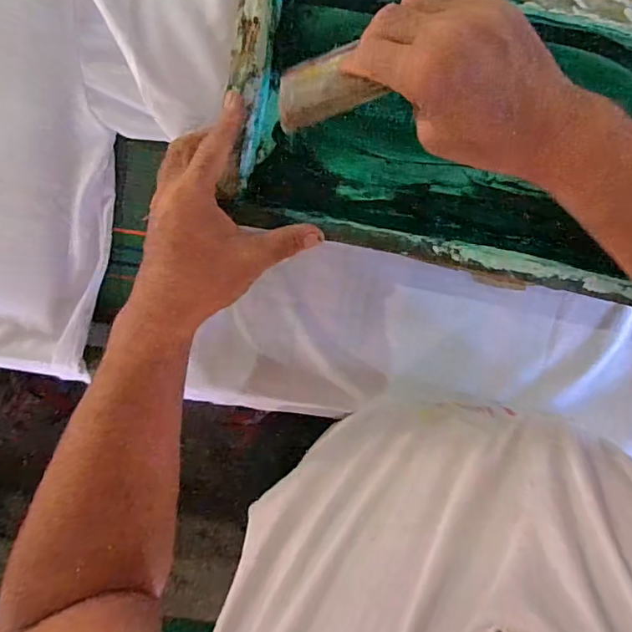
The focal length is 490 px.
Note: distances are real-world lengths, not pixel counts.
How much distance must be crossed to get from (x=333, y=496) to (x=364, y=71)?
0.895 ft

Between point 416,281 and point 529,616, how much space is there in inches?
10.83

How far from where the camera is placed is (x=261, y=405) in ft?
1.720

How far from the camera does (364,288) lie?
466 millimetres

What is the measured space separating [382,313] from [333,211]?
0.357ft

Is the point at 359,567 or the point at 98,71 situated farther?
the point at 98,71

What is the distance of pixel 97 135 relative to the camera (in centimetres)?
45.7

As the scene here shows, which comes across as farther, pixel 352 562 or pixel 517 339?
pixel 517 339

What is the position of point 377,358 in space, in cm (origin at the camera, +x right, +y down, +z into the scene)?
(6.4, 3.5, 48.5)

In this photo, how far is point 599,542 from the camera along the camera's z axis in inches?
10.93

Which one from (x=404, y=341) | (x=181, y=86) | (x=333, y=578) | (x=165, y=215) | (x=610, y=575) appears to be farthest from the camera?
(x=404, y=341)

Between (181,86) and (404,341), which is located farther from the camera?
(404,341)

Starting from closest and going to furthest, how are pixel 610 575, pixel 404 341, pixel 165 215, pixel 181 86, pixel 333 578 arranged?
pixel 610 575
pixel 333 578
pixel 165 215
pixel 181 86
pixel 404 341

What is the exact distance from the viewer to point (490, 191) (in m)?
0.405

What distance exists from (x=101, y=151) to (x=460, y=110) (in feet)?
1.137

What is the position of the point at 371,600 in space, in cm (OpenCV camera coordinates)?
(3.2, 13.9, 28.0)

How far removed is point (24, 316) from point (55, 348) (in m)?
0.045

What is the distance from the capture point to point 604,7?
30.3cm

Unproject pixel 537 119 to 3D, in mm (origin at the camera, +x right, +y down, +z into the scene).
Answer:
(127, -113, 250)

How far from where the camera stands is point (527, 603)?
251 mm

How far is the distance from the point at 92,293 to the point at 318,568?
1.111 feet

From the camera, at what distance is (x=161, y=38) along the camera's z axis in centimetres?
40.8

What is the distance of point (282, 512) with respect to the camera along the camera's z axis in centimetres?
35.3
